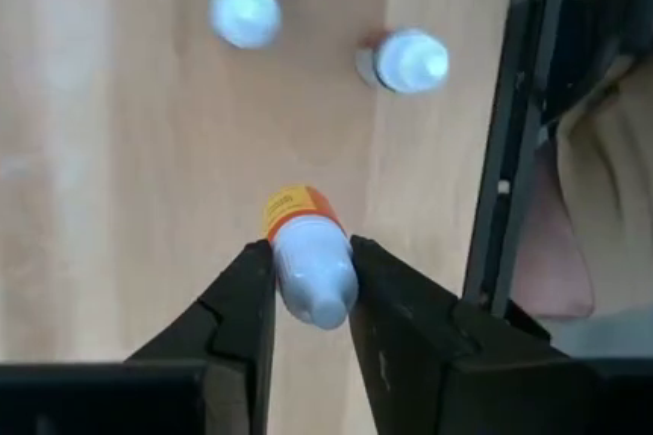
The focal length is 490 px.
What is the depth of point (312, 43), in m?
0.170
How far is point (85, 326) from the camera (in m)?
0.191
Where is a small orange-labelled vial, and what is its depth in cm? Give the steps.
Position in the image: (311, 261)
Endpoints: (276, 267), (350, 247)
Span in pixels = sqrt((350 - 276)**2 + (267 - 247)**2) = 77 px
Physical span ~ 1.5 cm
Distance from the camera = focal length * physical span / span in pixels = 490 * 1.5 / 77 = 9.5 cm
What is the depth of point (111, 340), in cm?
19.3
